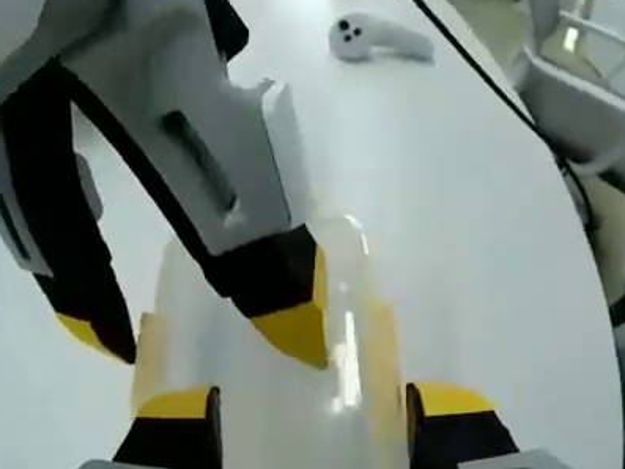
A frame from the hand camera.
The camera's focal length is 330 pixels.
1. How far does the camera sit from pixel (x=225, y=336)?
about 8.3 in
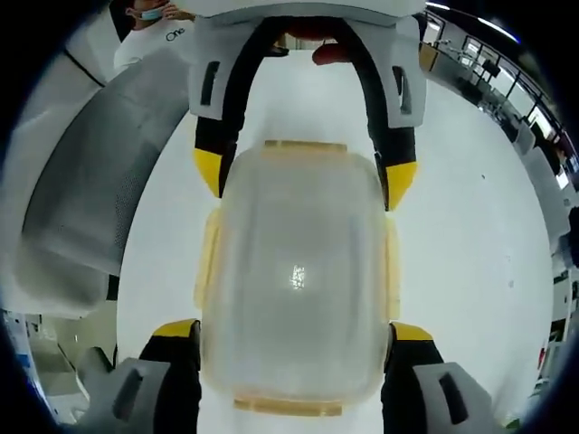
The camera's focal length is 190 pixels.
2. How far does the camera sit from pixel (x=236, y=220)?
about 5.8 in
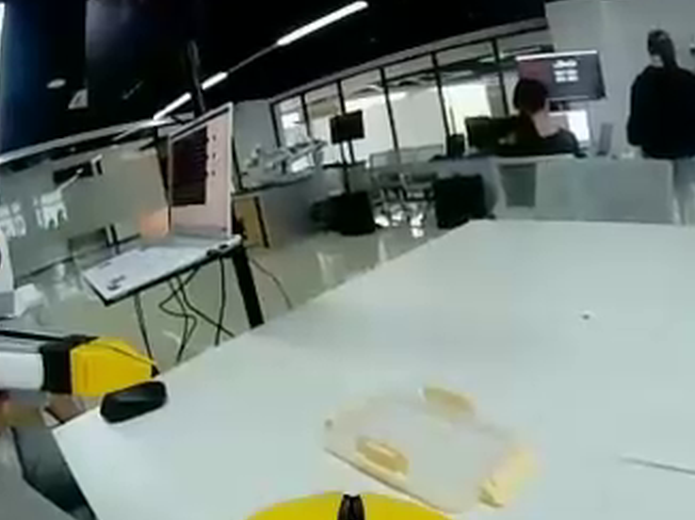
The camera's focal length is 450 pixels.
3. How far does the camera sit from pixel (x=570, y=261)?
about 31.4 in
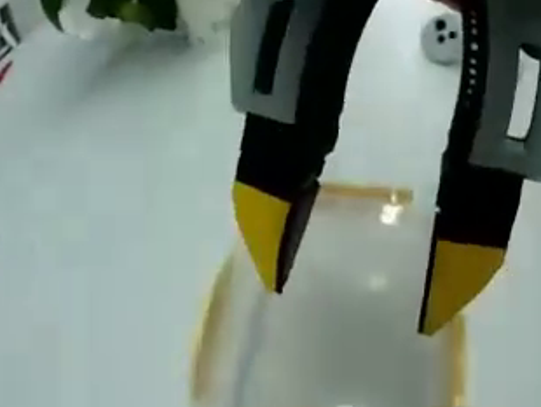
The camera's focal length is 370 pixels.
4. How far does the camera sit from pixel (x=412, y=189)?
about 10.7 in
